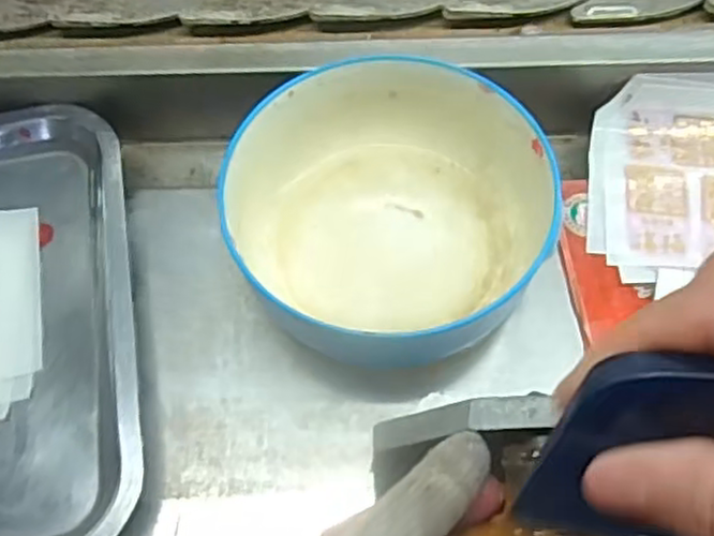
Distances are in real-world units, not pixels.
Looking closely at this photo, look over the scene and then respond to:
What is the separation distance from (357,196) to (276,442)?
14.2 centimetres

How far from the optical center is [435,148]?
16.61 inches

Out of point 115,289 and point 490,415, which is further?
point 115,289

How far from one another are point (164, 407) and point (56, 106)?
0.19 meters

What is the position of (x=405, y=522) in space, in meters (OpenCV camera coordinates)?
(0.013, 0.069, 0.202)

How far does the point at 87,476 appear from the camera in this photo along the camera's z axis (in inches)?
13.79

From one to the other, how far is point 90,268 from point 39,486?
114mm

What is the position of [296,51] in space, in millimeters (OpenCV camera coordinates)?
(-34, -120, 416)

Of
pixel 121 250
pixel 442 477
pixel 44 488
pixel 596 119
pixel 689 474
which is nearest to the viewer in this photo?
pixel 689 474

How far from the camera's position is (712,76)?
415 mm

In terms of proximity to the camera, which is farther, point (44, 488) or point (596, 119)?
point (596, 119)

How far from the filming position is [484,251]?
399 millimetres

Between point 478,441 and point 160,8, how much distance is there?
1.133 feet

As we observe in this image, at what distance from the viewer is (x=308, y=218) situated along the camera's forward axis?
1.345 feet

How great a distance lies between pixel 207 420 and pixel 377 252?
0.406 ft

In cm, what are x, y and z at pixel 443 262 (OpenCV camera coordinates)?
(4.6, -0.3, 39.6)

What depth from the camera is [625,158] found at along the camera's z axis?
0.42 metres

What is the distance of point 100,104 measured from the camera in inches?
17.10

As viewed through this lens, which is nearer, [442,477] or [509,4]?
[442,477]

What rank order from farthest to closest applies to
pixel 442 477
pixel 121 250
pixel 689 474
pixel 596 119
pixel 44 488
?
1. pixel 596 119
2. pixel 121 250
3. pixel 44 488
4. pixel 442 477
5. pixel 689 474

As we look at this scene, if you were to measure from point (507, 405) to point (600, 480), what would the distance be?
0.05 meters

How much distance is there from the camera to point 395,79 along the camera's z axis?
406 mm

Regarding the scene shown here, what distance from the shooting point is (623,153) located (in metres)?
0.42
